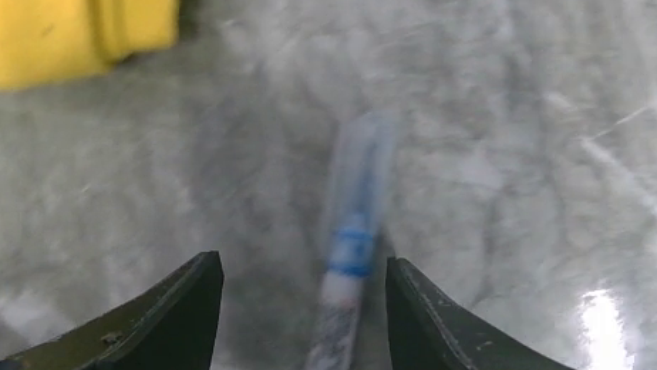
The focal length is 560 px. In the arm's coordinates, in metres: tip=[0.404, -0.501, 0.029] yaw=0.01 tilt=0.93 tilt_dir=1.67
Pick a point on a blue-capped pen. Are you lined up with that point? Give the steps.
Blue-capped pen: at (342, 312)
Where the gripper would land, going straight down: (307, 265)
Gap right in the image ~ 0.010 m
Gap up in the image ~ -0.012 m
Image right, in the arm's axes = (cos(yaw), sin(yaw)) = (cos(0.01), sin(0.01)) = (1.000, 0.010)
Image up, in the arm's axes = (-sin(yaw), cos(yaw)) = (-0.010, 1.000)
Move = gap right * image right + gap up * image up = 0.010 * (1.000, 0.010) + (-0.012) * (-0.010, 1.000) = (0.010, -0.012) m
New position = tip + move = (0.404, -0.501) + (0.010, -0.012) = (0.414, -0.513) m
Distance to move = sqrt(0.010**2 + (-0.012)**2) = 0.016 m
Lined up (within 0.02 m)? 0.016 < 0.02, so yes
